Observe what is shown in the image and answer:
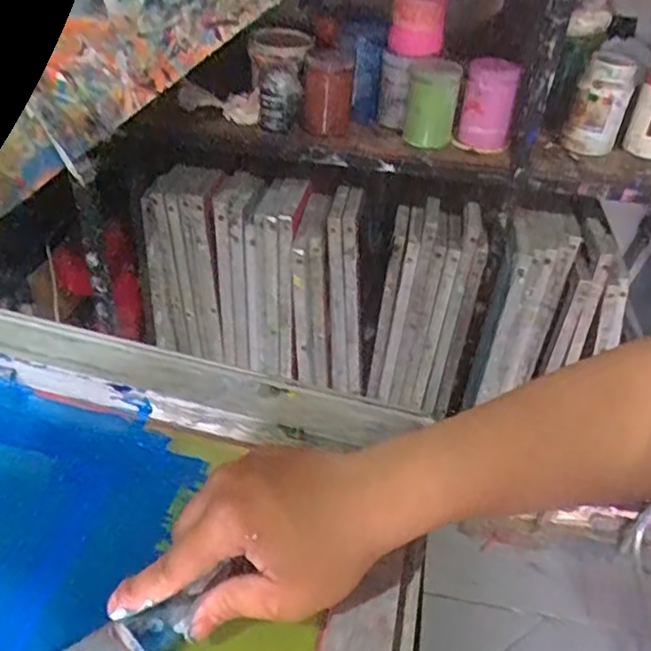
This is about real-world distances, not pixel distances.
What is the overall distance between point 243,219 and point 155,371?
33.92 inches

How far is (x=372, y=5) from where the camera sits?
1175mm

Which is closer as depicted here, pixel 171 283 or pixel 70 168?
pixel 70 168

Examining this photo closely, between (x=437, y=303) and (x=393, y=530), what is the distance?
109.2cm

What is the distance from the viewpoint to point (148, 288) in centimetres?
143.9

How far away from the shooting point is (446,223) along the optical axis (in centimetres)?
125.1

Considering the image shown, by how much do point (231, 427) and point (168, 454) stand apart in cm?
4.0

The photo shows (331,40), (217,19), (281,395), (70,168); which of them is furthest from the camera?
(331,40)

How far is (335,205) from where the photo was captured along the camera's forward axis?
124.5 cm

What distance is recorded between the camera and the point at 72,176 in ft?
3.550

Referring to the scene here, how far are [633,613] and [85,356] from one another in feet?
4.300

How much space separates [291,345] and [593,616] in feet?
2.698

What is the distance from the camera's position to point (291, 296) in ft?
4.250

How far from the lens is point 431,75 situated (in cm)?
116.6

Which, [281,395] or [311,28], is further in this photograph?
[311,28]

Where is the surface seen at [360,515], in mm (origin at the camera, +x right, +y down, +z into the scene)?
(16, 85, 290)

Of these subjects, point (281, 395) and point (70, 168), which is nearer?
point (281, 395)

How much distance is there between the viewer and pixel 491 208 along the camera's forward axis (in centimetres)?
124.0

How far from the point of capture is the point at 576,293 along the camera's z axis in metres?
1.220

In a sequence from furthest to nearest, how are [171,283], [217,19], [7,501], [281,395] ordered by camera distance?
[171,283], [217,19], [281,395], [7,501]

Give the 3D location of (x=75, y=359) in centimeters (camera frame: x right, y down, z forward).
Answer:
(-15.4, 2.1, 40.2)

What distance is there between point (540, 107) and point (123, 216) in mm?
866

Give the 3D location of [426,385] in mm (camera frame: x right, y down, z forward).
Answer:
(230, 137, 1491)
